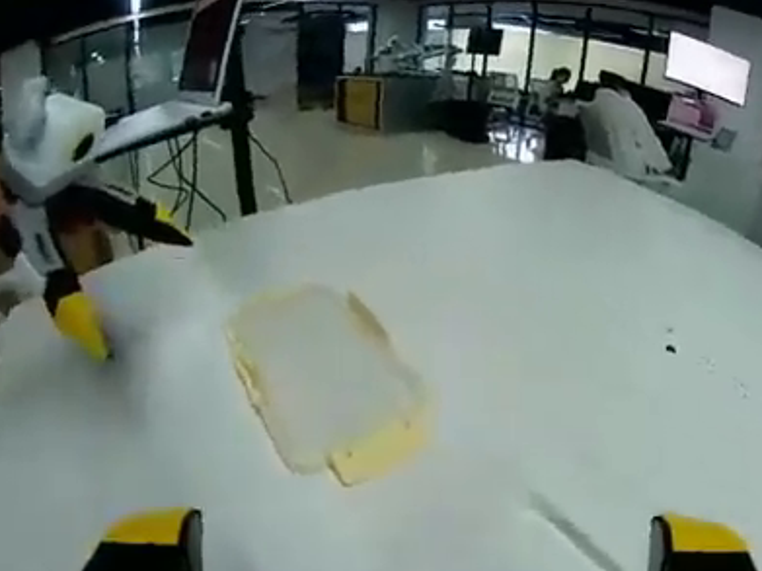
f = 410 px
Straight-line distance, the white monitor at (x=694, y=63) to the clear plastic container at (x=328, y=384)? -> 112.5 in
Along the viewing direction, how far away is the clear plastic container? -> 11.3 in
